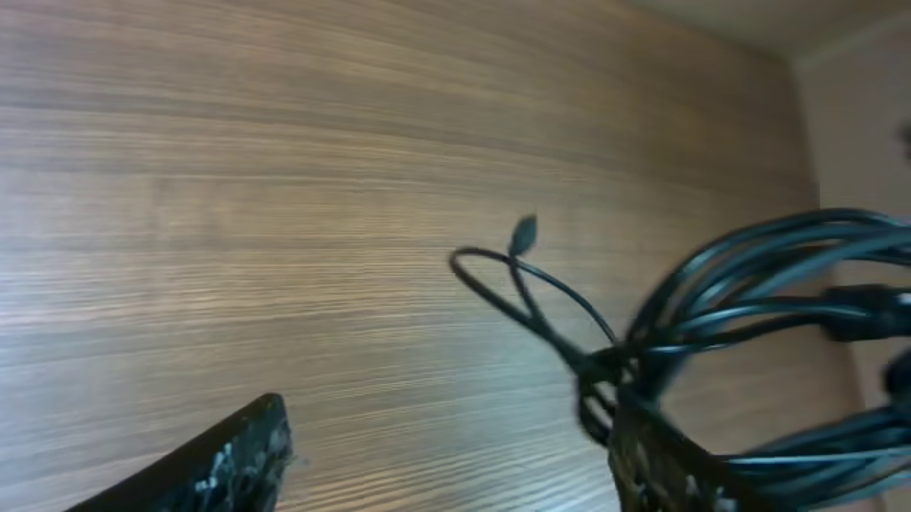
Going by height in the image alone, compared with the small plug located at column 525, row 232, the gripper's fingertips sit lower.
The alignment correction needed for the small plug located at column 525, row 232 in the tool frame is 6.9 centimetres to the right and 11.0 centimetres down.
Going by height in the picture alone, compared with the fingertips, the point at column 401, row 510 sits lower.
